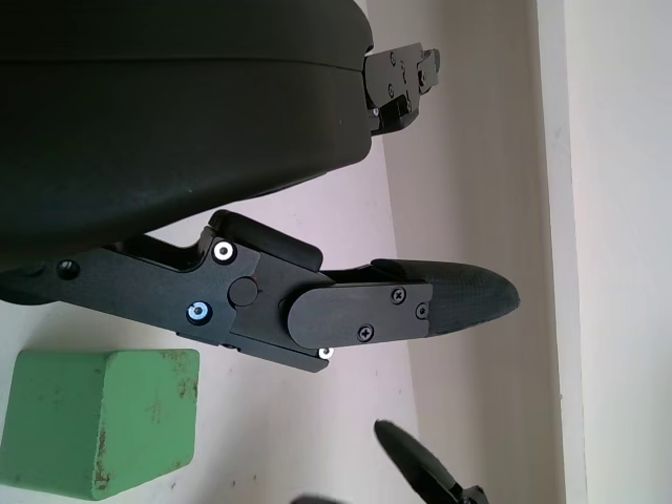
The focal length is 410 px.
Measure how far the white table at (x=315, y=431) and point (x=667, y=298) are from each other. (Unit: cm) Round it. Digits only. 41
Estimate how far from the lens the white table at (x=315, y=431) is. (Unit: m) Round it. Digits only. 0.34
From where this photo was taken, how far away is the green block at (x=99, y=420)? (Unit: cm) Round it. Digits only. 13
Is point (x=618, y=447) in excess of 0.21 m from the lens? yes
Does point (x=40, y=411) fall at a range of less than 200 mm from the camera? yes
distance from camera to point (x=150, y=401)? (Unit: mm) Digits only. 144
